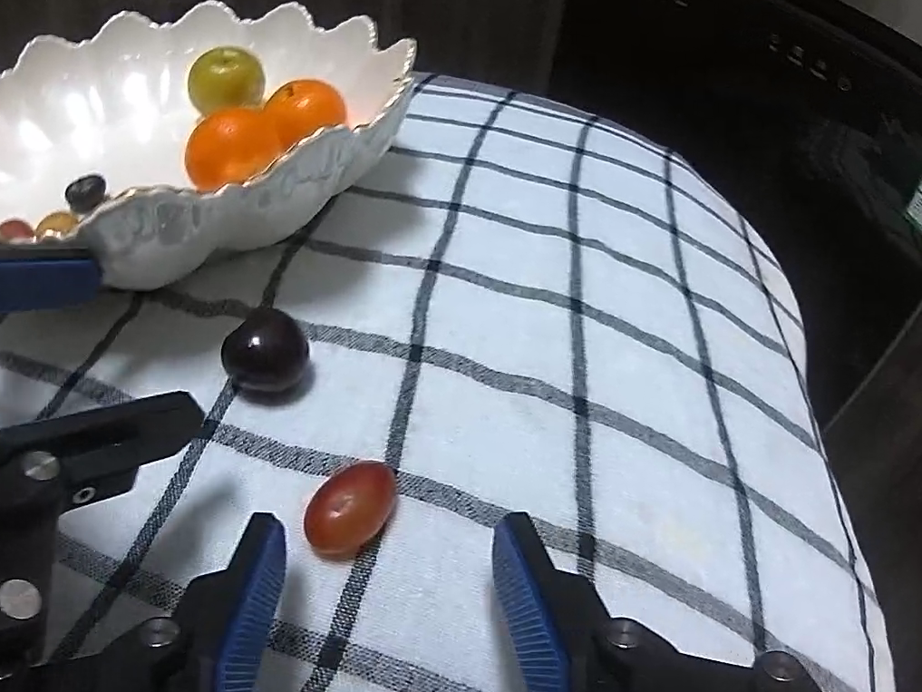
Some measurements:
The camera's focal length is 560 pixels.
For which would a laser rangefinder at the camera measure a shorter light flight time: the smaller orange located at (234, 141) or the red oval fruit located at (344, 513)?
[a] the red oval fruit
[b] the smaller orange
a

If you crop this photo from the top edge downward, is the red oval fruit located at (344, 513) the last of the two to be cut away, compared with the smaller orange located at (234, 141)?
[a] no
[b] yes
b

If the bowl located at (103, 104) slid sideways at a constant speed, which way, left or right, would get it out of the photo later?
[a] right
[b] left
a

With a dark bar growing down from the image's top, would the red oval fruit located at (344, 513) stay uncovered longer than the smaller orange located at (234, 141)?
[a] yes
[b] no
a

